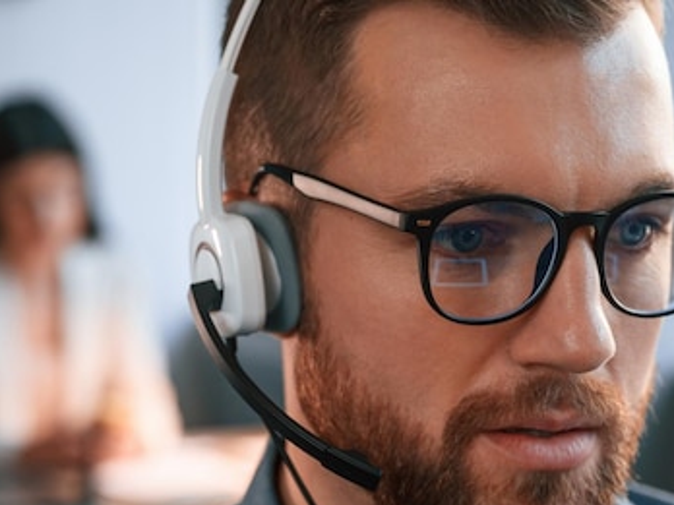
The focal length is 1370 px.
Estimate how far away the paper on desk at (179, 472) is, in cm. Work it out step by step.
Edge pixels: (93, 471), (257, 465)
Actual size ≈ 30.6 cm
Apparent size = √((257 - 93)² + (471 - 465)²) = 164 px
Distance from the camera = focal length × actual size / apparent size = 1370 × 30.6 / 164 = 255.6 cm
